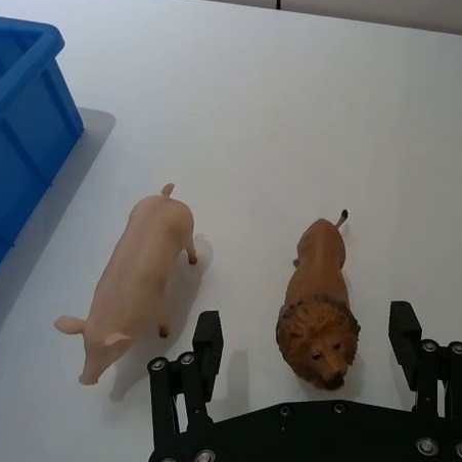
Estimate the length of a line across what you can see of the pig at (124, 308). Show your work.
Physical size ≈ 8.7 cm
Opposite edges: (82, 370), (191, 212)
Size in pixels = √((191 - 82)² + (370 - 212)²) = 192 px
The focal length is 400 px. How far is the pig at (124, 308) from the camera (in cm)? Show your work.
Distance from the camera = focal length · physical size / size in pixels = 400 · 8.7 / 192 = 18.1 cm
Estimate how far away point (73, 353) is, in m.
0.200
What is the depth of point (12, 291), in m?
0.217
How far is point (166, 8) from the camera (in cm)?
40.5
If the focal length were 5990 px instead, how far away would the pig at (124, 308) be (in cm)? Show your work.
Distance from the camera = focal length · physical size / size in pixels = 5990 · 8.7 / 192 = 271.4 cm
